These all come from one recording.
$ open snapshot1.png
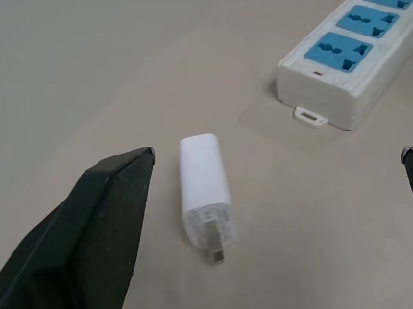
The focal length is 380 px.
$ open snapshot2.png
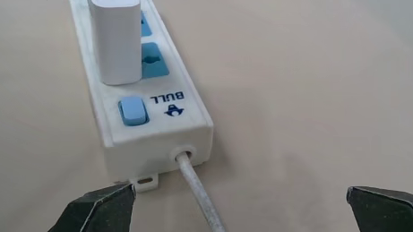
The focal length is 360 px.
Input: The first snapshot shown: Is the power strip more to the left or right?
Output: right
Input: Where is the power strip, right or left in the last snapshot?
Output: left
